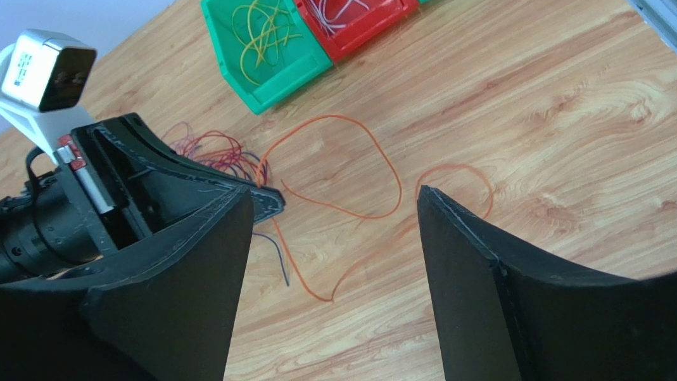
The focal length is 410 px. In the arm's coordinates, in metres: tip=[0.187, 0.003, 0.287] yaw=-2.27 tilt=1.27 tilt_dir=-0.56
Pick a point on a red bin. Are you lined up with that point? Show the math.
Red bin: pixel (361, 21)
Spot straight below the gripper: (463, 262)
Error right in the image ~ -0.079 m
Error up in the image ~ 0.271 m
Image right, in the arm's axes = (cos(yaw), sin(yaw)) = (cos(-2.27), sin(-2.27)) = (-0.644, -0.765)
Image up, in the arm's axes = (-sin(yaw), cos(yaw)) = (0.765, -0.644)
Move = error right * image right + error up * image up = -0.079 * (-0.644, -0.765) + 0.271 * (0.765, -0.644) = (0.258, -0.114) m
Goal = tip + move = (0.187, 0.003) + (0.258, -0.114) = (0.445, -0.111) m
Length of the move = sqrt(0.258**2 + (-0.114)**2) = 0.282 m
Lined up (within 0.02 m)? 0.282 >= 0.02, so no
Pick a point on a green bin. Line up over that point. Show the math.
Green bin: pixel (274, 78)
Spot straight below the gripper: (463, 262)
Error right in the image ~ -0.196 m
Error up in the image ~ 0.225 m
Image right, in the arm's axes = (cos(yaw), sin(yaw)) = (cos(-2.27), sin(-2.27)) = (-0.644, -0.765)
Image up, in the arm's axes = (-sin(yaw), cos(yaw)) = (0.765, -0.644)
Move = error right * image right + error up * image up = -0.196 * (-0.644, -0.765) + 0.225 * (0.765, -0.644) = (0.298, 0.005) m
Goal = tip + move = (0.187, 0.003) + (0.298, 0.005) = (0.485, 0.008) m
Length of the move = sqrt(0.298**2 + 0.005**2) = 0.298 m
Lined up before the move (within 0.02 m)? 0.298 >= 0.02, so no
